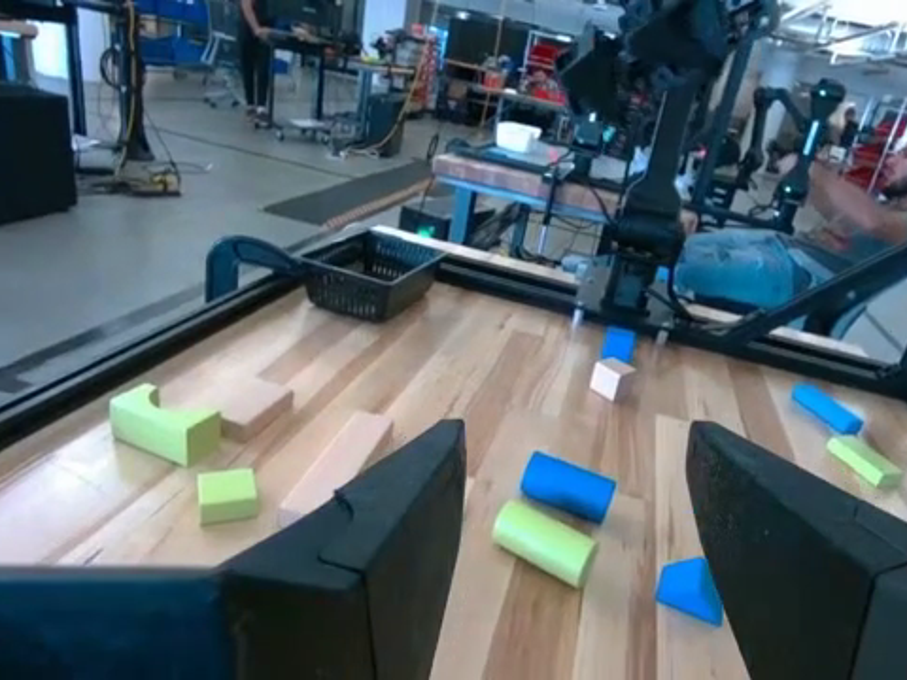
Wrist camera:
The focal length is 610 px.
> Reading the camera's view from left to right, is the gripper reached after the green block seen at (x=172, y=433)?
yes
> If the green block seen at (x=172, y=433) were nudged slightly rightward in the image, would it get farther sideways from the light green cylinder seen at (x=554, y=546)?
no
> Which of the light green cylinder seen at (x=554, y=546) or the green block seen at (x=172, y=433) sits with a smaller gap to the image's upper border?
the green block
> Cropping away the lower part of the picture bit by bit, which of the green block seen at (x=172, y=433) or the light green cylinder seen at (x=554, y=546) is the last to remain?
the green block
